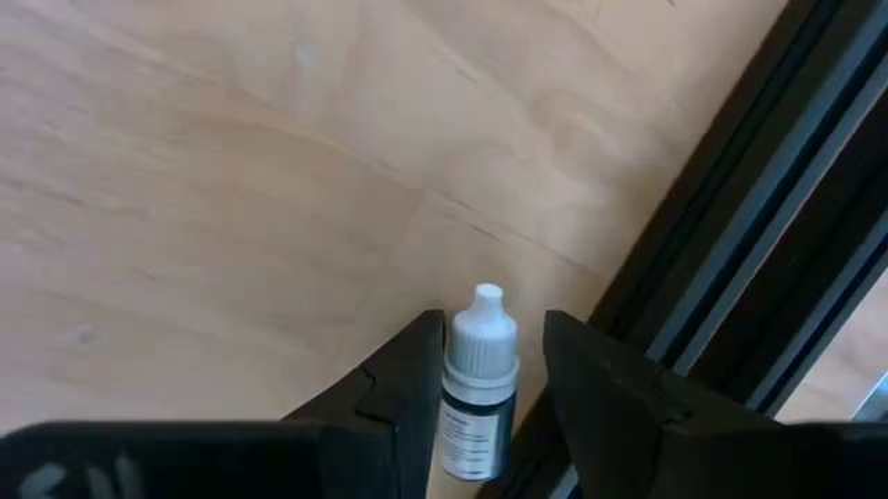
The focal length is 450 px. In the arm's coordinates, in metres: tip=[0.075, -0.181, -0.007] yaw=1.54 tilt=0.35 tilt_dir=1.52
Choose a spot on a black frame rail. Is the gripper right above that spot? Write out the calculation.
Black frame rail: pixel (736, 264)
Spot straight below the gripper: (489, 328)
Gap right in the picture ≈ 0.068 m
Gap up in the picture ≈ 0.011 m
Picture right, in the arm's axes = (cos(yaw), sin(yaw)) = (cos(1.54), sin(1.54)) = (0.031, 1.000)
Picture up, in the arm's axes = (-sin(yaw), cos(yaw)) = (-1.000, 0.031)
Move = gap right · picture right + gap up · picture up = 0.068 · (0.031, 1.000) + 0.011 · (-1.000, 0.031) = (-0.009, 0.068) m
Goal = tip + move = (0.075, -0.181) + (-0.009, 0.068) = (0.066, -0.113) m
Length of the move = √((-0.009)² + 0.068²) = 0.069 m
Lined up (within 0.02 m)? 0.069 ≥ 0.02, so no
